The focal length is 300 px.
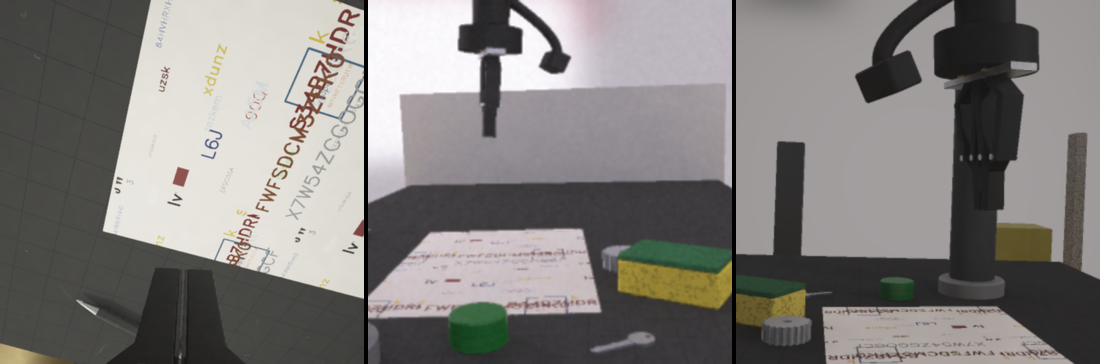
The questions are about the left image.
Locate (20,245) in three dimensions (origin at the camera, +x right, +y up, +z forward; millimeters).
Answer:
(-147, -57, 274)

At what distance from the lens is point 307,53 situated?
7.52 inches

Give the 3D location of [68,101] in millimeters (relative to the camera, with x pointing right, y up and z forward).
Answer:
(-80, 57, 212)

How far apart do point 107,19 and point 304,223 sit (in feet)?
0.690

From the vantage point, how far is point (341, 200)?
9.34 inches

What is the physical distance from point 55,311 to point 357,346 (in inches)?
12.52

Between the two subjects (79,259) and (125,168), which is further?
(79,259)

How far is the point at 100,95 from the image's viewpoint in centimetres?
21.0

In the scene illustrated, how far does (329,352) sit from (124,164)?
29.5 cm

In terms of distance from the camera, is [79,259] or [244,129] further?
[79,259]

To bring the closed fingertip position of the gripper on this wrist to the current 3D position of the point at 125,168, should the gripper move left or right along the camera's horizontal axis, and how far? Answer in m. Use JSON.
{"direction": "left", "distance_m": 0.044}

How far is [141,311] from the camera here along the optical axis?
305 millimetres

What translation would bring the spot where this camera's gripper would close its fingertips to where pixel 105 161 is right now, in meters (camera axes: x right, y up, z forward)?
(-0.059, 0.053, 0.126)

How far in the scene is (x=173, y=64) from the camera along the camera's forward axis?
0.198 meters

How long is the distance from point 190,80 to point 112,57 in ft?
0.176

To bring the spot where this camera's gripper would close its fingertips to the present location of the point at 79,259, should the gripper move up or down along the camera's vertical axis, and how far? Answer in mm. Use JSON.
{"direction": "down", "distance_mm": 35}

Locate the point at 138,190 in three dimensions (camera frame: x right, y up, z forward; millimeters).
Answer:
(-35, -6, 242)

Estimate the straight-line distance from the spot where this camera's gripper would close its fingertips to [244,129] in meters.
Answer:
0.139

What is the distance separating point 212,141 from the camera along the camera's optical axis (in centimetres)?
22.0

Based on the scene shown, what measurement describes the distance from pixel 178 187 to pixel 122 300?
0.462ft

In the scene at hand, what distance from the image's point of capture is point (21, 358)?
188.1 cm

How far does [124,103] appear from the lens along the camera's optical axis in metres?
0.211

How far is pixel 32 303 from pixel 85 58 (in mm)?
249

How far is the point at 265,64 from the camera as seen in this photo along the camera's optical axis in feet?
0.640
